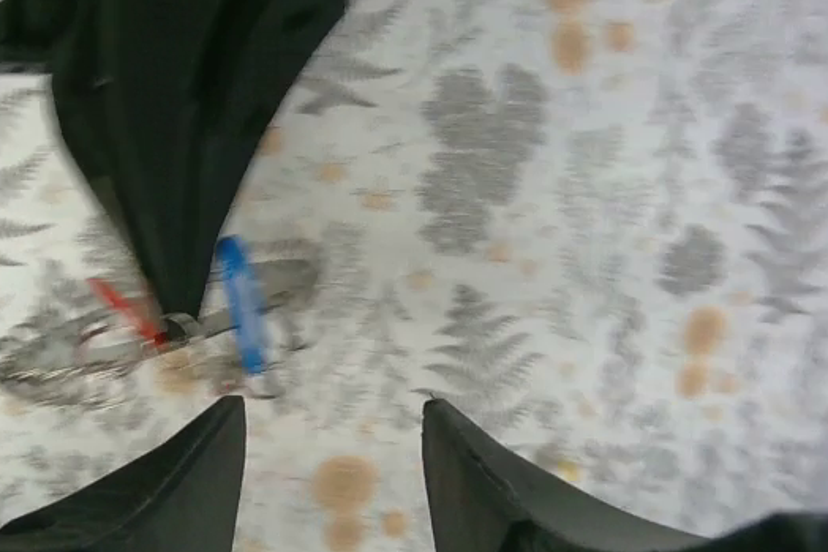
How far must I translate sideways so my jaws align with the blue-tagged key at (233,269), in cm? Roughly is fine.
left by 3
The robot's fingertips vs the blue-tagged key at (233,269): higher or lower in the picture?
lower
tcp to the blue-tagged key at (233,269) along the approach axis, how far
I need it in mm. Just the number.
62
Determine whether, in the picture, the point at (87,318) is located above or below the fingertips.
above
